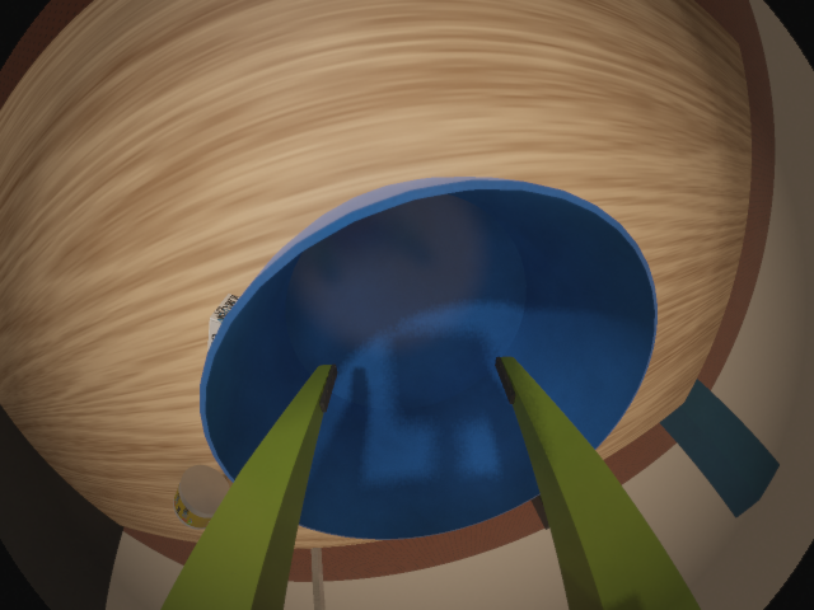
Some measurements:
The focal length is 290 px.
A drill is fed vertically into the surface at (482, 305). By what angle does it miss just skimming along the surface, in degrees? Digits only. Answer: 90
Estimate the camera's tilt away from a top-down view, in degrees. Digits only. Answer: 29
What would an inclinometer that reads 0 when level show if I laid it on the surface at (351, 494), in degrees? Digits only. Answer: 87
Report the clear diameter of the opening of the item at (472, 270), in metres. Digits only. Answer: 0.158
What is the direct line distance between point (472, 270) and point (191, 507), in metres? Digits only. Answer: 0.287
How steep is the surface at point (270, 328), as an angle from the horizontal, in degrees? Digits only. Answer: 82
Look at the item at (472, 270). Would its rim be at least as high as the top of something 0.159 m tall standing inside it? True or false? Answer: False.
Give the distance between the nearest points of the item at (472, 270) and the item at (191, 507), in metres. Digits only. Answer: 0.155
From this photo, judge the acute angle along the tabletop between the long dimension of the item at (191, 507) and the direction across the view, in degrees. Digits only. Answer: 49
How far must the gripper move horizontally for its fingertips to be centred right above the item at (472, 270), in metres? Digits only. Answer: 0.015
